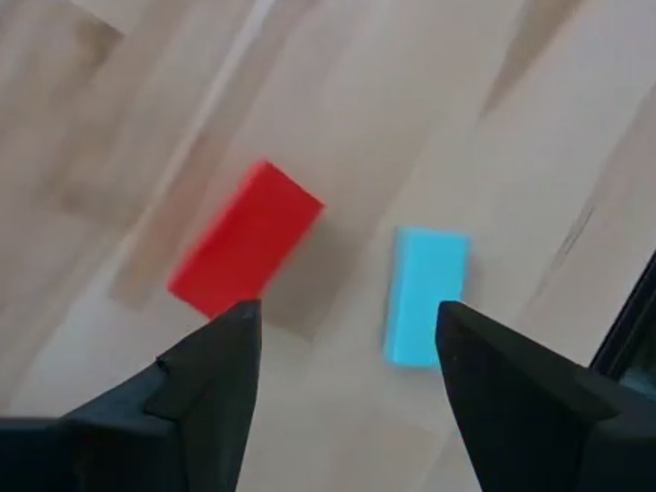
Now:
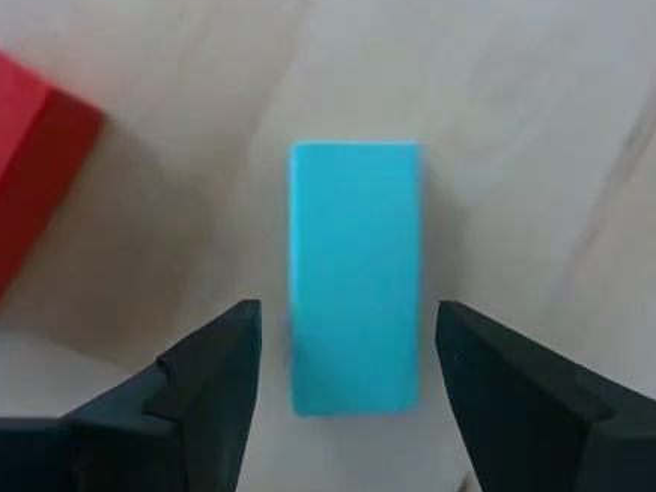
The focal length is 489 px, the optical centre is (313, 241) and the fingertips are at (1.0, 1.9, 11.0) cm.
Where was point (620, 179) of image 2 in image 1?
[557, 266]
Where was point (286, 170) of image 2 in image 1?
[397, 241]
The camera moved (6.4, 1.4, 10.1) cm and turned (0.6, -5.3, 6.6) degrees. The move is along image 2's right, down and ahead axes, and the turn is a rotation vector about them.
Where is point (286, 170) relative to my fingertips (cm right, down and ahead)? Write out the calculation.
Same point in image 1: (397, 241)
Lens distortion: small
Without the rotation = (397, 241) rotated by (-0.6, 5.3, -6.6) degrees = (444, 234)
Parallax in x = 444 - 286 = 158 px
Pixels from centre = 444 - 313 = 131 px
Depth = (focal length × move right - pixels from centre × move ahead) / parallax = (489 × 6.4 - 131 × 10.1) / 158 = (3129.6 - 1323.1) / 158 = 1806.5 / 158 = 11.4 cm
Right of the camera = (x - centre x) × depth / focal length = (286 - 313) × 11.4 / 489 = -0.6 cm
Down from the camera = (y - centre y) × depth / focal length = (170 - 241) × 11.4 / 489 = -1.7 cm
Offset = (right, down, depth) - fingertips = (-0.6, -1.7, 11.4) - (1.0, 1.9, 11.0) = (-1.6, -3.6, 0.4) cm
Between the fingers? no
